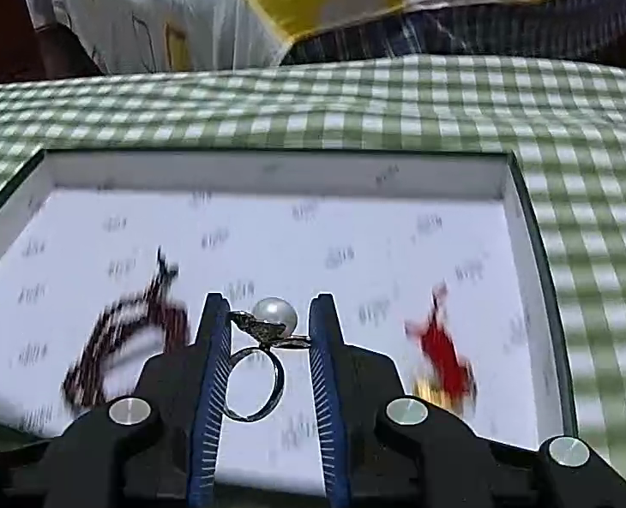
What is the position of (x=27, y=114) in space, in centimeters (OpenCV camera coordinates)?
(-29.3, -13.7, 47.2)

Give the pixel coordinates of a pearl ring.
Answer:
[274,311]

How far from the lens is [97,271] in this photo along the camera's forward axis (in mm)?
302

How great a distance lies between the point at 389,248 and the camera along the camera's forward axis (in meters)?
0.302

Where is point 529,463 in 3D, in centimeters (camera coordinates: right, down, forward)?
(3.5, 3.4, 7.5)

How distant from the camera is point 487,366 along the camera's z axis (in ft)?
0.785

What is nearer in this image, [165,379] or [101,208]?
[165,379]

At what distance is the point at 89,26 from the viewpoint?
1291 millimetres

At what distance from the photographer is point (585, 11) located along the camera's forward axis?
871mm

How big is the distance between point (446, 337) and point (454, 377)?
0.025m

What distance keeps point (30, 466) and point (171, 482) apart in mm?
23

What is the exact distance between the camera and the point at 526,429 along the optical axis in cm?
21.2

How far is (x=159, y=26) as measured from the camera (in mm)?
769

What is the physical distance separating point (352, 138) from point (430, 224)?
10.3 centimetres

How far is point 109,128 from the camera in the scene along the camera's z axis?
0.439 metres

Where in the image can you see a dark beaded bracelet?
(121, 323)

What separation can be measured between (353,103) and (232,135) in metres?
0.113

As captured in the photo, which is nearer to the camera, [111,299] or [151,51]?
[111,299]

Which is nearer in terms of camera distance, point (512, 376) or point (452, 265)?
point (512, 376)
